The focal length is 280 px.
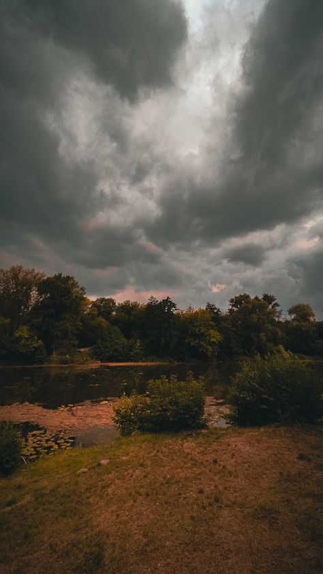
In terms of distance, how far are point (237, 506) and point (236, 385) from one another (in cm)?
531

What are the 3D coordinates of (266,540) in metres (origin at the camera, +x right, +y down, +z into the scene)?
(1.44, 3.48, 3.77)

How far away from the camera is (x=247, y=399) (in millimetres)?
9055

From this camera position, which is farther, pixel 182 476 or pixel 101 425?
pixel 101 425

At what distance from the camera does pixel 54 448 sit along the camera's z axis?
30.0 ft

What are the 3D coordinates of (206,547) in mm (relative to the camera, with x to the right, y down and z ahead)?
(610, 3554, 3764)

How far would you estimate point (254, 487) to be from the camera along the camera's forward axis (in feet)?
17.0

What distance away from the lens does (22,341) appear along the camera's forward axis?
1463 inches

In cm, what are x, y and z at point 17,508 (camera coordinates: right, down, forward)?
(-267, 410, 509)

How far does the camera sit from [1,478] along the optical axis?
6.61m

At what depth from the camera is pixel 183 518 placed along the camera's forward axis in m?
4.38

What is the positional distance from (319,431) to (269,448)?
201 centimetres

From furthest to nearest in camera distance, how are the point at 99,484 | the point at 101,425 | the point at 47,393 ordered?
1. the point at 47,393
2. the point at 101,425
3. the point at 99,484

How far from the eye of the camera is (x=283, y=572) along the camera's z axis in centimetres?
325

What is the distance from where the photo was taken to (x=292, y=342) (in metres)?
60.5

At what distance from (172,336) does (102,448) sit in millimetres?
38956

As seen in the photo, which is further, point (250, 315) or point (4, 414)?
point (250, 315)

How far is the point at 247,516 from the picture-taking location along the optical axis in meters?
4.31

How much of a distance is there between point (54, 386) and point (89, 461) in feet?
54.0

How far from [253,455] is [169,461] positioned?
2017 millimetres

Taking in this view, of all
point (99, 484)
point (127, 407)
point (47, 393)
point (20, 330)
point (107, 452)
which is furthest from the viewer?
point (20, 330)

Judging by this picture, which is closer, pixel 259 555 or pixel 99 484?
pixel 259 555

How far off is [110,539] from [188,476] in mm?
2203
